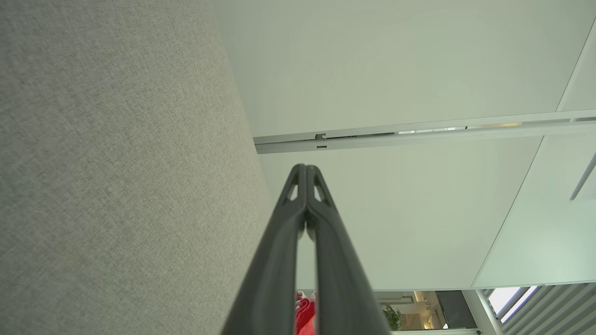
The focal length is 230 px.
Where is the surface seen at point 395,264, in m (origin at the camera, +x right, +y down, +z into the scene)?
(0.443, 0.483, 1.024)

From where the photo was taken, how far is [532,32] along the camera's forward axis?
1.852 ft

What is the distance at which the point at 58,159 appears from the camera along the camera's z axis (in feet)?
0.358

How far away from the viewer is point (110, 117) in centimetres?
13.6

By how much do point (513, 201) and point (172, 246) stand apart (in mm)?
1104

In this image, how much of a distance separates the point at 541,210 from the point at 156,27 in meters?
1.272

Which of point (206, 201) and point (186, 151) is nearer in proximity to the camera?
point (186, 151)

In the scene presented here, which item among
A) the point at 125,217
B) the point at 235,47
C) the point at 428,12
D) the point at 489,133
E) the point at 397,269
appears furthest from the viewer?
the point at 397,269

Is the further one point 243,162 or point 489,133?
point 489,133

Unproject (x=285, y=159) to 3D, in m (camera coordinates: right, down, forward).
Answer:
(-0.047, -0.002, 0.815)

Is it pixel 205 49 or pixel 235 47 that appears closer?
pixel 205 49

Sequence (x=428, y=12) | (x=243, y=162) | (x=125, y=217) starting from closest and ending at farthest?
(x=125, y=217) → (x=243, y=162) → (x=428, y=12)

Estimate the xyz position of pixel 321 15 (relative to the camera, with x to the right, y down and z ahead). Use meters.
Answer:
(0.057, -0.365, 0.563)

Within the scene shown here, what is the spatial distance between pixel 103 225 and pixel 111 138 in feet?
0.173

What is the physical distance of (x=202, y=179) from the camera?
22.0cm

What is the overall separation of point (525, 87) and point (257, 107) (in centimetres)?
80.4

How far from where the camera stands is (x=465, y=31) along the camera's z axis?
1.896ft

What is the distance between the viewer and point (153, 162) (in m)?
0.166

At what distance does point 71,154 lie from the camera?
0.115 m

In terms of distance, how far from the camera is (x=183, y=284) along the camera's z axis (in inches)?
7.46

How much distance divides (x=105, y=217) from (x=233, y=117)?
0.189 m

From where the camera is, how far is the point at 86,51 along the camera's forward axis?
0.123 m

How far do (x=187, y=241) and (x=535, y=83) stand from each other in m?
0.951
